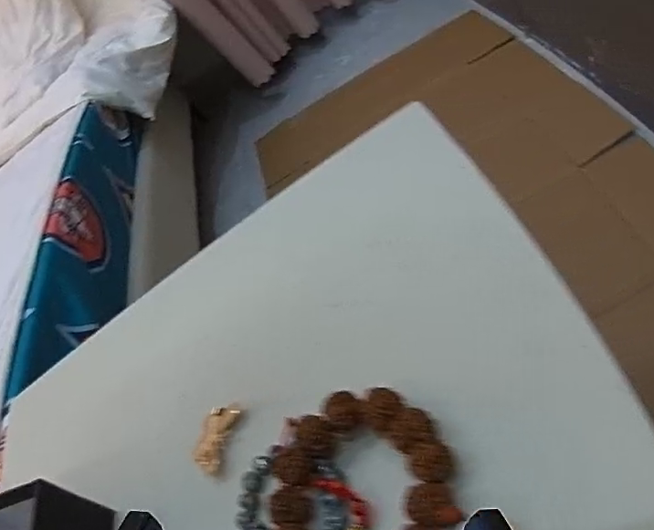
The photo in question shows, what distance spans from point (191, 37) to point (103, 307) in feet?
3.53

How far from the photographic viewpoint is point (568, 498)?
0.577 feet

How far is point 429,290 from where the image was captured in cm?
27.2

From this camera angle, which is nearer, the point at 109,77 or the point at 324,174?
the point at 324,174

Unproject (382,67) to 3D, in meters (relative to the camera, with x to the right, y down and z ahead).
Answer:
(0.140, -0.511, 1.378)

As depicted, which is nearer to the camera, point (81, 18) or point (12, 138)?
point (12, 138)

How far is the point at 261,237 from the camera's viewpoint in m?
0.38

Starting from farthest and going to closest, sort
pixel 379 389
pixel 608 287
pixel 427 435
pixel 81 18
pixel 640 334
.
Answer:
pixel 81 18
pixel 608 287
pixel 640 334
pixel 379 389
pixel 427 435

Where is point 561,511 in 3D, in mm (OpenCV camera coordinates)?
(85, 84, 174)

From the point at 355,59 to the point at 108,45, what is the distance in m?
0.64

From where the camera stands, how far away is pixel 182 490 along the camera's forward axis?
286 millimetres

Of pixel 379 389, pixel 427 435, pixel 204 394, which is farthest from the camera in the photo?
pixel 204 394

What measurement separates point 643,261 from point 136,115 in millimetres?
1096

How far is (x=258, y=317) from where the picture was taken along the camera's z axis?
1.096ft

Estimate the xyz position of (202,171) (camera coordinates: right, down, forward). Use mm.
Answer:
(-345, -269, 1552)

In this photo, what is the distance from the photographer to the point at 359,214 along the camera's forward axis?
1.103 feet

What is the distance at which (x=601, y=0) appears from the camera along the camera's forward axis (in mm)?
712

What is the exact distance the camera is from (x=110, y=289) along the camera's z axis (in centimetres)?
77.1

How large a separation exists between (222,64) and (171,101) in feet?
0.82

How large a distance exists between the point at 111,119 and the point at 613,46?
0.96 metres

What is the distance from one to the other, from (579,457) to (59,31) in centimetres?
163.4

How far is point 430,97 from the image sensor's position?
1.19 meters

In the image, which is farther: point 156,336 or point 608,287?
point 608,287
